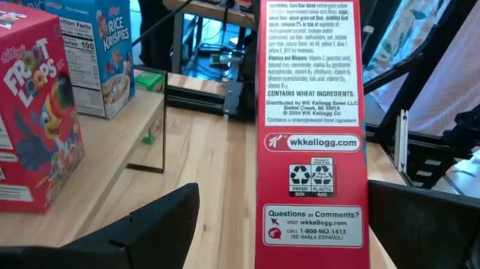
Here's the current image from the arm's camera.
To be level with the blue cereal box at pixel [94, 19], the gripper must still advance 6 inches.
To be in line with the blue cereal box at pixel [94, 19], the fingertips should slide 6 inches to the left.
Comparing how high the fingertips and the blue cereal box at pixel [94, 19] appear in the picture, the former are lower.
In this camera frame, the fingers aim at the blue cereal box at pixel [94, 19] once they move up.
